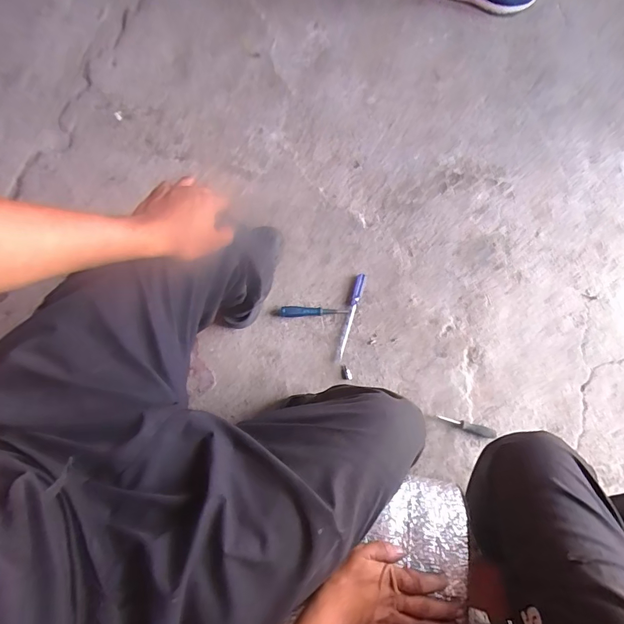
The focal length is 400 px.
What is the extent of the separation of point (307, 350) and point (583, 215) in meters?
0.85

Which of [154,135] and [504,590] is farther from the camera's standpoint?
[154,135]

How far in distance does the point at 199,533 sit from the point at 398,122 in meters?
1.15

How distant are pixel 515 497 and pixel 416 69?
1.18m

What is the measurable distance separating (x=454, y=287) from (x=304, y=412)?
0.68m

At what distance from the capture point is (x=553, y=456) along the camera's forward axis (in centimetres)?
50.8

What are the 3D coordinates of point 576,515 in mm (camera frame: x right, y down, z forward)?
(301, 231, 456)

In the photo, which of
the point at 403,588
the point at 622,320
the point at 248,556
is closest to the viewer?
the point at 248,556

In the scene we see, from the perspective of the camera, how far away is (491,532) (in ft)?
1.83

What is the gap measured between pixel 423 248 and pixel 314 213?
12.10 inches

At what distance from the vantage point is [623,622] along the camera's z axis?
390 millimetres

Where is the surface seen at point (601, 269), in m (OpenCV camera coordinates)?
(0.766, -0.112, 1.061)

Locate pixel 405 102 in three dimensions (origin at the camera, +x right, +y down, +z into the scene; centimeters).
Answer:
(27.2, -61.0, 116.9)

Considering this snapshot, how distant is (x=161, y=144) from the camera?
3.739 feet

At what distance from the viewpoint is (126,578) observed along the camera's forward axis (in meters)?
0.36

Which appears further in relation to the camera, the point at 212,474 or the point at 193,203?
the point at 193,203

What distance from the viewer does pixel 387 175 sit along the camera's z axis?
111.8 cm

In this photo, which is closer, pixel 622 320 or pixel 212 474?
pixel 212 474

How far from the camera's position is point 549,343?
1008 mm

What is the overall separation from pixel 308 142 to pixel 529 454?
96.0cm

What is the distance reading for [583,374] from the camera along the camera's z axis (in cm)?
98.9

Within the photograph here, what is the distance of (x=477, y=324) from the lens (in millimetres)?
1013

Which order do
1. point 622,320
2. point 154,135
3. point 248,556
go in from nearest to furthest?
point 248,556, point 622,320, point 154,135
